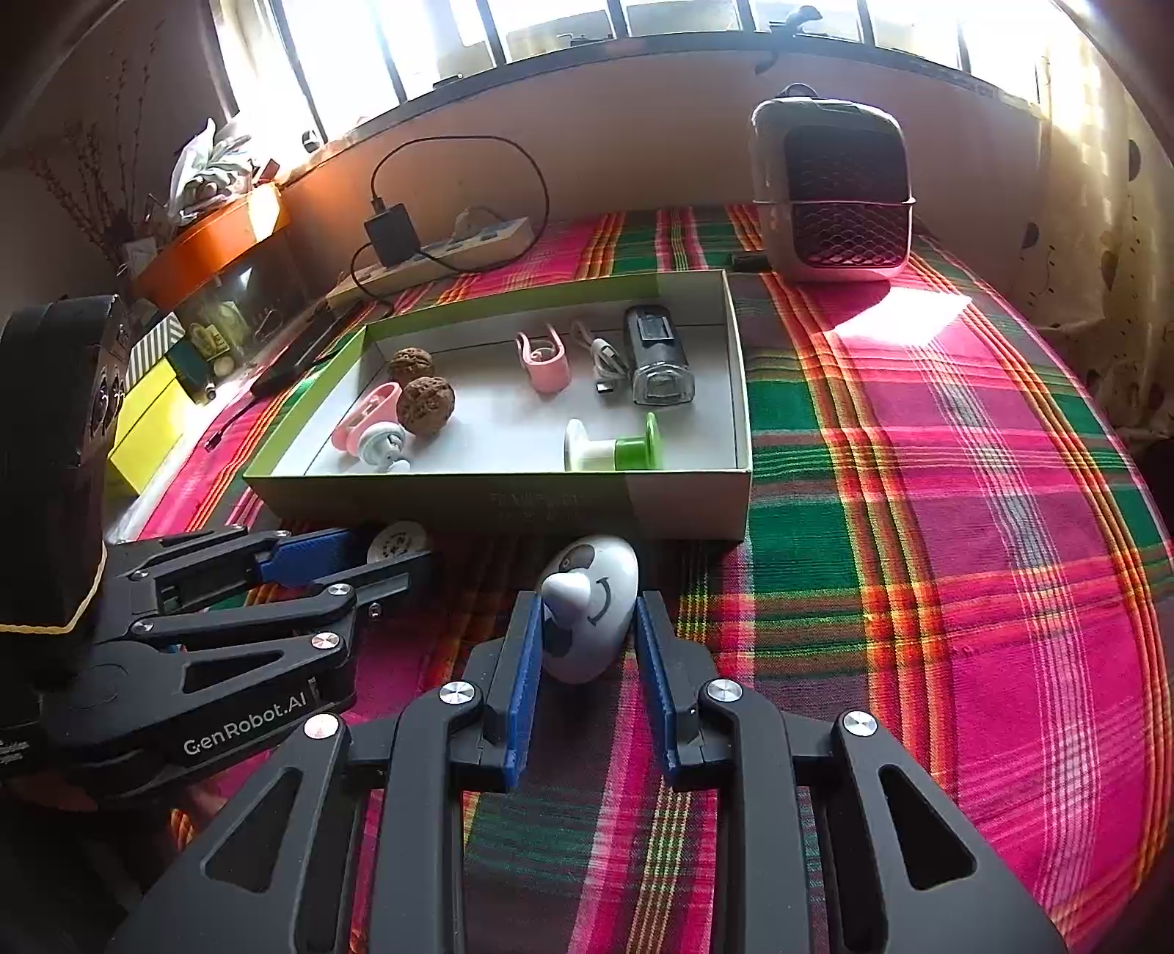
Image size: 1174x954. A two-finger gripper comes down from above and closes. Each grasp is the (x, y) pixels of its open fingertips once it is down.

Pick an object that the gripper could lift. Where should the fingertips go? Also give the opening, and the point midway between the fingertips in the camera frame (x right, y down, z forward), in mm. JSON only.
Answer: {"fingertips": [[508, 382], [584, 354]], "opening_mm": 43, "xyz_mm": [-20, -67, 237]}

